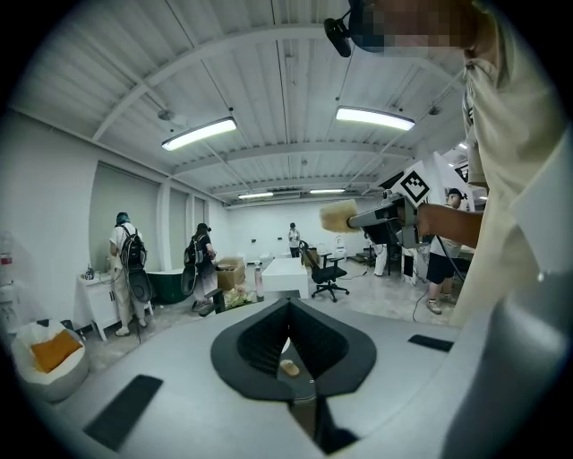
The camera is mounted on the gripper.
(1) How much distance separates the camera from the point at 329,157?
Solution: 2.88m
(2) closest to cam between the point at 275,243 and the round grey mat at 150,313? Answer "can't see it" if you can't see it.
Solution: can't see it
